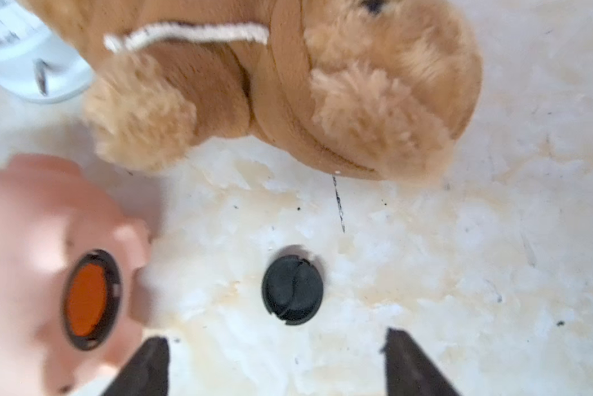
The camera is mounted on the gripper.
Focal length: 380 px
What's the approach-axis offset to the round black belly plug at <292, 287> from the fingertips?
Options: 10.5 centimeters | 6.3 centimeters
10.5 centimeters
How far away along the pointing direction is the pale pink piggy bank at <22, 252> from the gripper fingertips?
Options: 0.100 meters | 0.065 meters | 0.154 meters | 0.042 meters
0.065 meters
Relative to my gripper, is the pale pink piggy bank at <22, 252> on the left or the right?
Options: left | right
left
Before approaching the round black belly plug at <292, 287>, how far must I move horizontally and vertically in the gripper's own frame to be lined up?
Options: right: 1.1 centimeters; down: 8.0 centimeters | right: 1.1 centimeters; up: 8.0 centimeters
right: 1.1 centimeters; down: 8.0 centimeters
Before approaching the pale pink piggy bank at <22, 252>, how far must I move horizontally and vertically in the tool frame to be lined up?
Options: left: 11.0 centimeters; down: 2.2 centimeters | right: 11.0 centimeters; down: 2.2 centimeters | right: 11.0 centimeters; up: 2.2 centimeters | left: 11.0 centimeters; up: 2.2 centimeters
left: 11.0 centimeters; down: 2.2 centimeters
